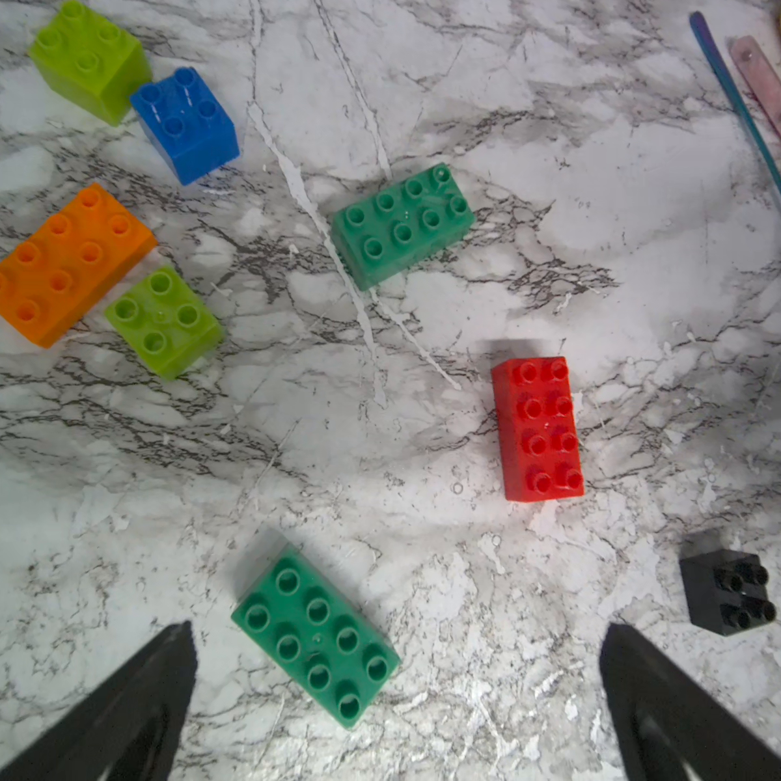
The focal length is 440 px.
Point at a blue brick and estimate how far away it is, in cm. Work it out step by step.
Position in the image: (186, 124)
Edges: (155, 142), (219, 103)
Span in the image = √((219 − 155)² + (142 − 103)²) = 75 px
Real span ≈ 3.2 cm
Depth = focal length × real span ÷ span in the image = 440 × 3.2 ÷ 75 = 18.8 cm
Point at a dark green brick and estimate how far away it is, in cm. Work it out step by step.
Position in the image: (315, 635)
Edges: (257, 577), (377, 692)
Span in the image = √((377 − 257)² + (692 − 577)²) = 166 px
Real span ≈ 6.4 cm
Depth = focal length × real span ÷ span in the image = 440 × 6.4 ÷ 166 = 17.0 cm
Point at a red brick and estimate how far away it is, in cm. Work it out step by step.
Position in the image: (536, 430)
Edges: (499, 434), (574, 425)
Span in the image = √((574 − 499)² + (434 − 425)²) = 76 px
Real span ≈ 3.5 cm
Depth = focal length × real span ÷ span in the image = 440 × 3.5 ÷ 76 = 20.3 cm
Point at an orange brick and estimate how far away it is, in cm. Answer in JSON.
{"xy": [64, 263], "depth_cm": 17.8}
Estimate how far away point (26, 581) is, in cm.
16.8
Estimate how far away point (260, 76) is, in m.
0.22
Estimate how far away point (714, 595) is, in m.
0.21
